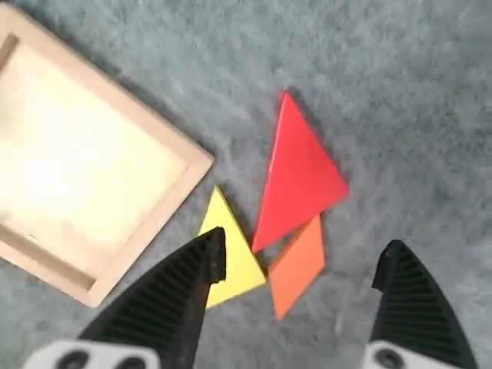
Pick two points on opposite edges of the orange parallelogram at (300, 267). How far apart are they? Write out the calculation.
True span: about 2.9 cm
Edge pixels: (280, 252), (314, 279)
Span in pixels = sqrt((314 - 280)^2 + (279 - 252)^2) = 43 px
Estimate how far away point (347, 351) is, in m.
0.245
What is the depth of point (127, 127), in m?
0.187
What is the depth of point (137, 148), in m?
0.191
